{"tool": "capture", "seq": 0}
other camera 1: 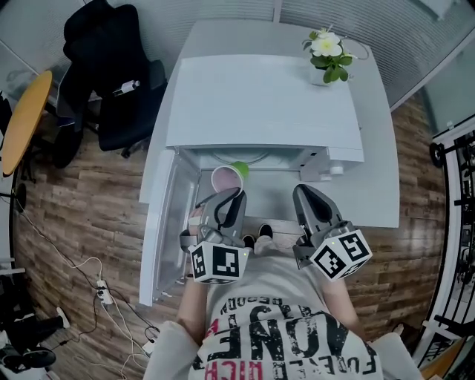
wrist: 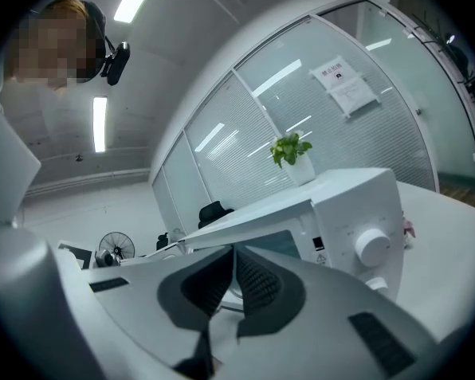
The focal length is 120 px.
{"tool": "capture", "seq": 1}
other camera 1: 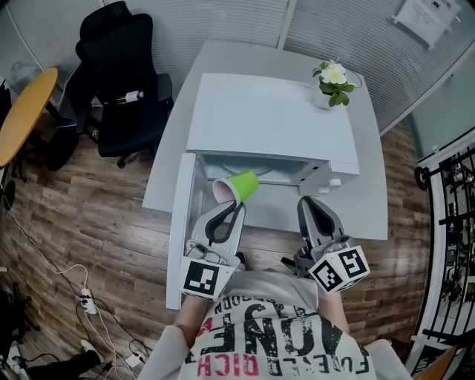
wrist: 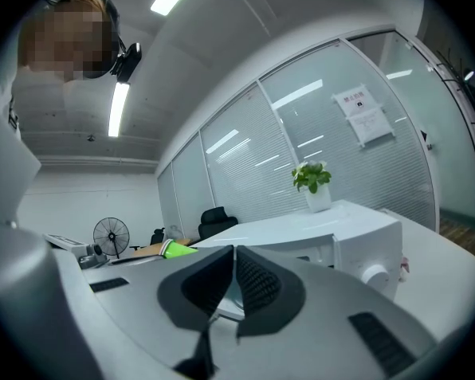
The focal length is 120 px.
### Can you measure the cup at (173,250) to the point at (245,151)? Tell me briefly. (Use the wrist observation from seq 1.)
My estimate is 1187 millimetres.

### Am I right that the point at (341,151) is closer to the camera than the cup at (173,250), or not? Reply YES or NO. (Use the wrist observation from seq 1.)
NO

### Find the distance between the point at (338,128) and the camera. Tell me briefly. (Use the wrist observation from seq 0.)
Depth: 654 millimetres.

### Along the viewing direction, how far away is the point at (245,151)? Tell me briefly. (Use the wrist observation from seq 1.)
About 1227 millimetres.

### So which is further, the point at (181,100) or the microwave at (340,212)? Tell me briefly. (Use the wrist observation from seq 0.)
It would be the point at (181,100).

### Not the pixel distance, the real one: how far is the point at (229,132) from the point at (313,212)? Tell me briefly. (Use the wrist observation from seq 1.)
About 1329 millimetres apart.

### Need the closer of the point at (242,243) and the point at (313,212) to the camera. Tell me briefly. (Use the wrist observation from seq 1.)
the point at (242,243)

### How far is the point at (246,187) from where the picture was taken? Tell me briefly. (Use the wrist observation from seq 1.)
About 1233 millimetres.

